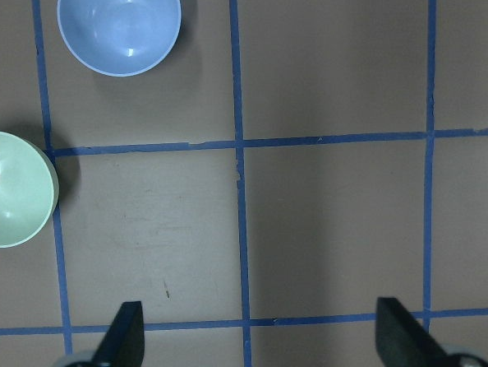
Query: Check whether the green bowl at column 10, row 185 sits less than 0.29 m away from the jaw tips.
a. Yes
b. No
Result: b
